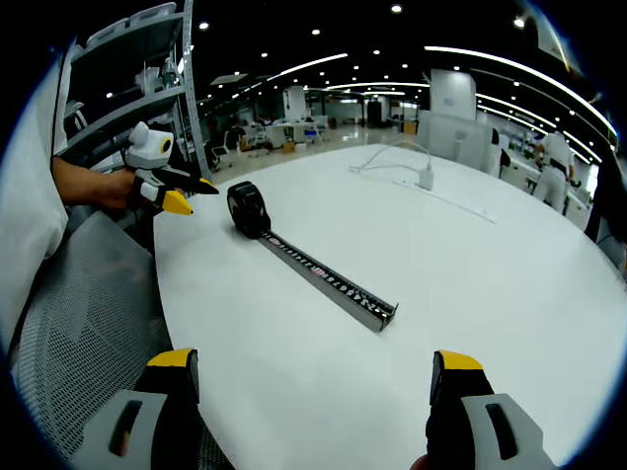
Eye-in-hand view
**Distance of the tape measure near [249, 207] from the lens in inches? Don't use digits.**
thirteen inches

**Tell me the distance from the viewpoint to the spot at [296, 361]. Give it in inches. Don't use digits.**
six inches

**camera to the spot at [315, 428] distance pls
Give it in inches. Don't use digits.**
four inches

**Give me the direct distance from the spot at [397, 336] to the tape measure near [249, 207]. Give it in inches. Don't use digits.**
eleven inches

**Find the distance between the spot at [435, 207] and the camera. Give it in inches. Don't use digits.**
fourteen inches

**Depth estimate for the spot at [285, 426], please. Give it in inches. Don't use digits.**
four inches

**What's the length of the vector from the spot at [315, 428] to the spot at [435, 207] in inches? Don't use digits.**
sixteen inches

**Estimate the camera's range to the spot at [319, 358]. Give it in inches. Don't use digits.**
six inches

